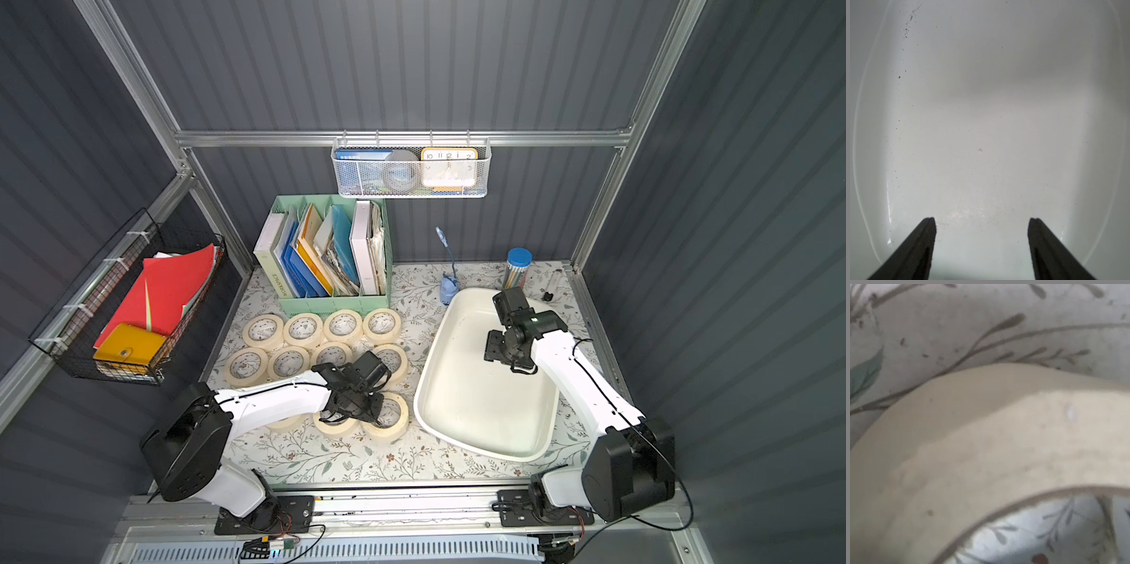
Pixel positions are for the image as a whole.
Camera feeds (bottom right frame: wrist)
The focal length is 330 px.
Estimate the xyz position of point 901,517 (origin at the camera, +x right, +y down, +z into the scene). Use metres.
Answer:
(-0.017, 0.017, 0.068)

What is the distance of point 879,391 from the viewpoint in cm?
9.7

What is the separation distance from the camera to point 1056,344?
4.52 inches

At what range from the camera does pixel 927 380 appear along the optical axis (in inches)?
4.01

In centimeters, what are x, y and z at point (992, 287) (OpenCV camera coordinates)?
(0.1, -3.7, 10.0)

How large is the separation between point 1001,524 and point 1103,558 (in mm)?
41

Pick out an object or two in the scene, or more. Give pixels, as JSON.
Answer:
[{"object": "roll", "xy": [1025, 436]}]

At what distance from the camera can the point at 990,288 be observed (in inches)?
3.94

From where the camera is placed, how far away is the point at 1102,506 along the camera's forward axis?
14.2 cm

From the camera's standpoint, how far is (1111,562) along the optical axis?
154 mm

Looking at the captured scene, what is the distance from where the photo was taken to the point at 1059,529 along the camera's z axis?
14.0cm

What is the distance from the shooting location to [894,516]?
6.8 centimetres
